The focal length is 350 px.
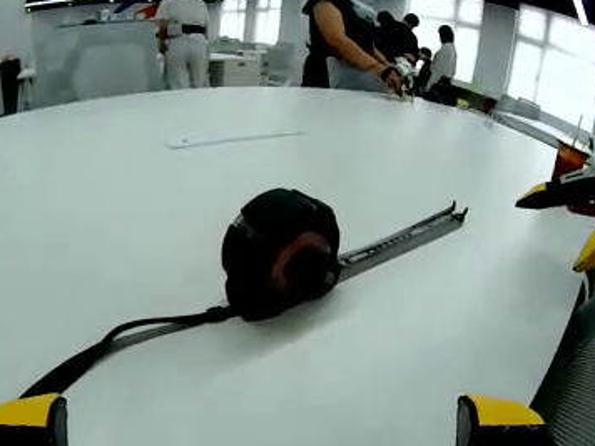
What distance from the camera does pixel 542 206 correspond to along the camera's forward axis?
337 mm

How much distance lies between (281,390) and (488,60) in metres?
6.01

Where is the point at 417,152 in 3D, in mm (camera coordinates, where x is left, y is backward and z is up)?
(-260, -727, 153)

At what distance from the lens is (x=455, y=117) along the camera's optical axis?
1.43m

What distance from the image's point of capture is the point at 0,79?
2.87 metres

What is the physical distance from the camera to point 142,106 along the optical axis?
0.85 m

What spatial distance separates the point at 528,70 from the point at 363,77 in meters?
4.53

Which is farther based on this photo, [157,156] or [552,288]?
[157,156]

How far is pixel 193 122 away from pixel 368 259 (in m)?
0.54

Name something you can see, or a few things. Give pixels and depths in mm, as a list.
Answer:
- black case (281,251): 219 mm

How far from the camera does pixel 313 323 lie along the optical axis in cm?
25.1

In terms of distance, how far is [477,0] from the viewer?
173.12 inches

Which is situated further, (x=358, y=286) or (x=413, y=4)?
(x=413, y=4)

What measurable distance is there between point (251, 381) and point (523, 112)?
534.9cm

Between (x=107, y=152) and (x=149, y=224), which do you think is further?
(x=107, y=152)

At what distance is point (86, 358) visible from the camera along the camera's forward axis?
183mm

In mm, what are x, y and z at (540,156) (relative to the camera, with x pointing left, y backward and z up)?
(-949, -1122, 270)

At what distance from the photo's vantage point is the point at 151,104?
0.86 meters
